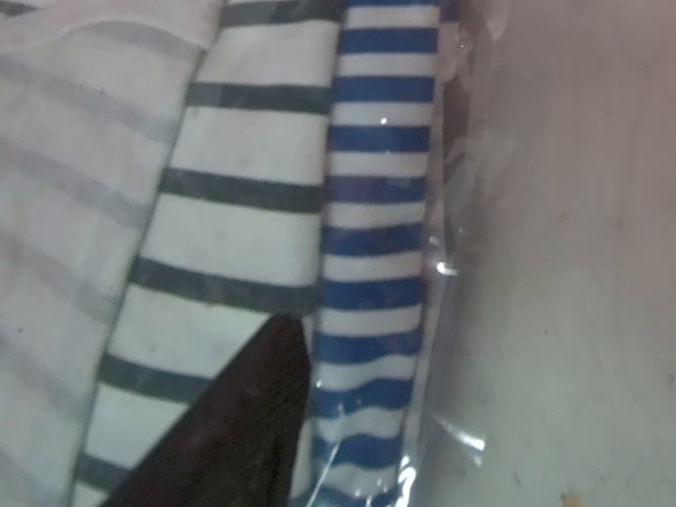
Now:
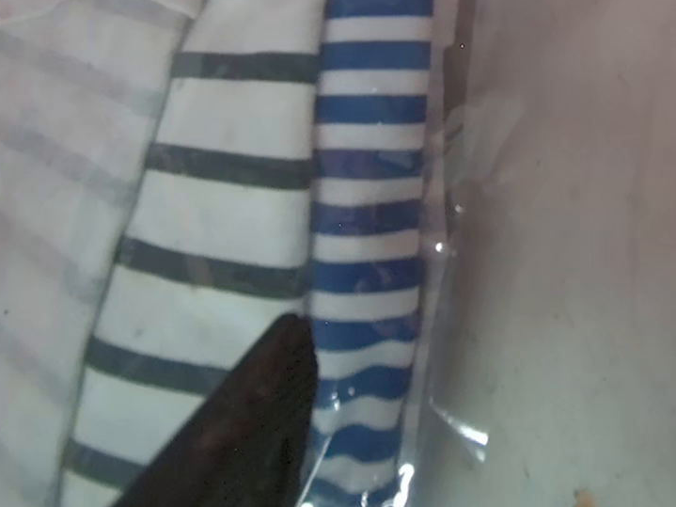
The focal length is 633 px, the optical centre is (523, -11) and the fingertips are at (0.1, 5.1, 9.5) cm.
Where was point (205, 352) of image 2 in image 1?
[220, 367]
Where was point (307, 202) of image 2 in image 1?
[318, 225]
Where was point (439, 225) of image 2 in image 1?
[440, 247]
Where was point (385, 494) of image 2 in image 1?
[387, 498]
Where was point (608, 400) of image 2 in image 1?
[593, 409]
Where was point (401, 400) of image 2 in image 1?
[403, 410]
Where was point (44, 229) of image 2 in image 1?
[56, 250]
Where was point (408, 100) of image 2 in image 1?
[414, 130]
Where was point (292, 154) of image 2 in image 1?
[305, 180]
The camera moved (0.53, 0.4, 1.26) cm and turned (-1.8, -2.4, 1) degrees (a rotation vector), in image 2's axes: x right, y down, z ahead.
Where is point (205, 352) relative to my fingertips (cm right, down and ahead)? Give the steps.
Match in image 1: (220, 367)
Lens distortion: small
With the camera's turn undone = (220, 367) rotated by (1.8, 2.4, -1) degrees = (263, 339)
Disparity in x = 263 - 205 = 58 px
Pixels from centre = 263 - 523 = -260 px
Depth = (focal length × move right - pixels from centre × move ahead) / disparity = (633 × 0.53 - (-260) × 1.26) / 58 = (335.49 - (-327.6)) / 58 = 663.09 / 58 = 11.4 cm
Right of the camera ≈ -5.7 cm
Down from the camera ≈ 6.1 cm
From the fingertips = (right, down, depth) - fingertips = (-5.7, 6.1, 11.4) - (0.1, 5.1, 9.5) = (-5.8, 1.0, 1.9) cm
Would the fingertips close on that exact spot? no
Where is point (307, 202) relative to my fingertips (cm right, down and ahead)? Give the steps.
Match in image 1: (318, 225)
Lens distortion: small
With the camera's turn undone = (318, 225) rotated by (1.8, 2.4, -1) degrees = (353, 203)
Disparity in x = 353 - 307 = 46 px
Pixels from centre = 353 - 523 = -170 px
Depth = (focal length × move right - pixels from centre × move ahead) / disparity = (633 × 0.53 - (-170) × 1.26) / 46 = (335.49 - (-214.2)) / 46 = 549.69 / 46 = 11.9 cm
Right of the camera ≈ -4.1 cm
Down from the camera ≈ 3.7 cm
From the fingertips = (right, down, depth) - fingertips = (-4.1, 3.7, 11.9) - (0.1, 5.1, 9.5) = (-4.2, -1.4, 2.4) cm
Would the fingertips close on that exact spot? no
